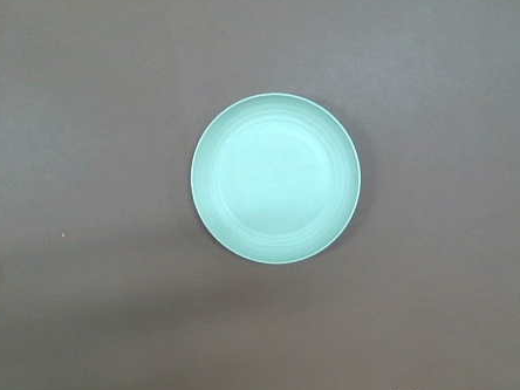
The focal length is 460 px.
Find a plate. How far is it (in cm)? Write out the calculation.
Position in the image: (275, 169)
Edges: (191, 178), (360, 178)
Size in pixels = 360 - 191 = 169 px
True size ≈ 22.4 cm
Distance = focal length × true size / size in pixels = 460 × 22.4 / 169 = 61.0 cm
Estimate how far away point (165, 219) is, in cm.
63.4
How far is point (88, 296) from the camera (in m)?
0.66
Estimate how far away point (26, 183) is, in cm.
63.0
